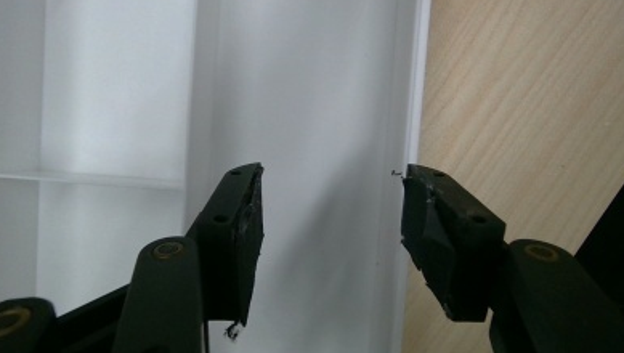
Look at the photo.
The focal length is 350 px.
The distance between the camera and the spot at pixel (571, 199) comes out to 0.142 meters.
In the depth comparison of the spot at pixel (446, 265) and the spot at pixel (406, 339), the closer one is the spot at pixel (446, 265).
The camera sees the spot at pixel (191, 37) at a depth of 0.143 meters.
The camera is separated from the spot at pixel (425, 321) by 0.145 meters.
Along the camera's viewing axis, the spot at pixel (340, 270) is 0.146 meters out.
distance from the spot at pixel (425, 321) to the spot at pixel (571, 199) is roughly 0.077 meters
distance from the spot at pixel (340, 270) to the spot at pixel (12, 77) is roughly 0.160 meters
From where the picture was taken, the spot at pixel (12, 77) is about 0.141 meters away.
